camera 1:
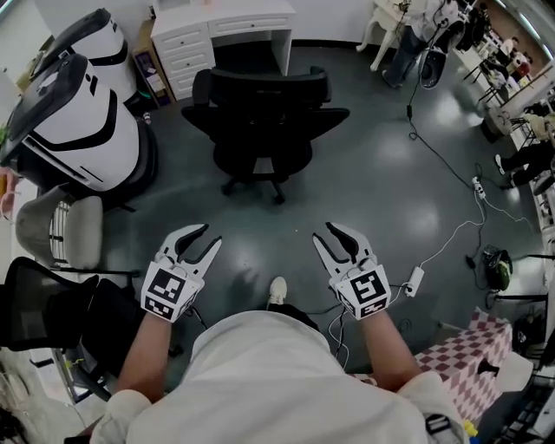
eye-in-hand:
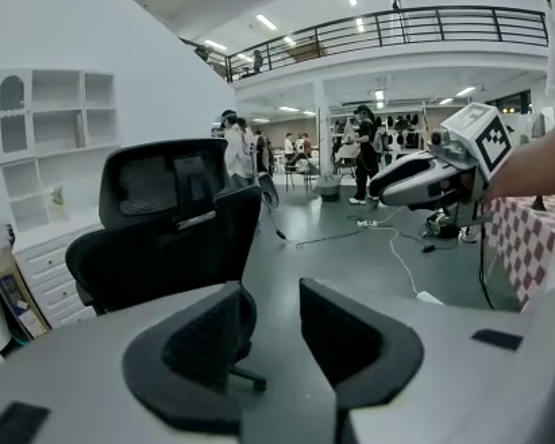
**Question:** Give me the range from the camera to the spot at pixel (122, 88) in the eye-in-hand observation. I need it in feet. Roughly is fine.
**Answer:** ~4 ft.

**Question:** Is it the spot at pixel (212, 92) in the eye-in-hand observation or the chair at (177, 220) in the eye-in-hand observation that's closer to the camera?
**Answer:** The chair at (177, 220) in the eye-in-hand observation.

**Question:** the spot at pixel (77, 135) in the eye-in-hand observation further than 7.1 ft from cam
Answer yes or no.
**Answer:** No.

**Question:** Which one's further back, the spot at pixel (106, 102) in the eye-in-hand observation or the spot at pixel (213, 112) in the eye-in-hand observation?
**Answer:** The spot at pixel (213, 112) in the eye-in-hand observation.

